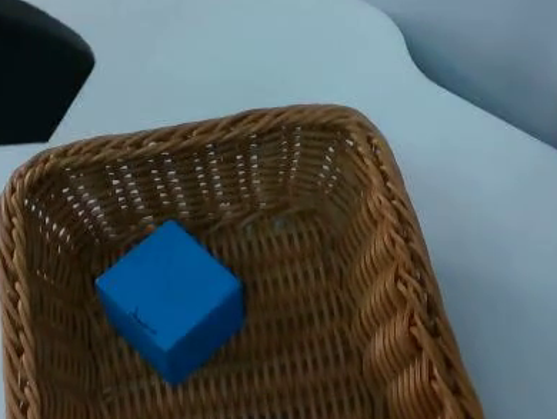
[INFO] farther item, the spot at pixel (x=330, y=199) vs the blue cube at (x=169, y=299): the spot at pixel (x=330, y=199)
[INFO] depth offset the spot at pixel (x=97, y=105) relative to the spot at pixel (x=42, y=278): 11 cm
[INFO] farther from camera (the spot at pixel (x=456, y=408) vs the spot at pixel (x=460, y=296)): the spot at pixel (x=460, y=296)
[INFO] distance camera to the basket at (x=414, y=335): 39 cm
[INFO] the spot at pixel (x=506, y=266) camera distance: 47 cm
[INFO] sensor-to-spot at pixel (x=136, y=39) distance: 55 cm
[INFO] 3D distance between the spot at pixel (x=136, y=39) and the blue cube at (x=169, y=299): 22 cm
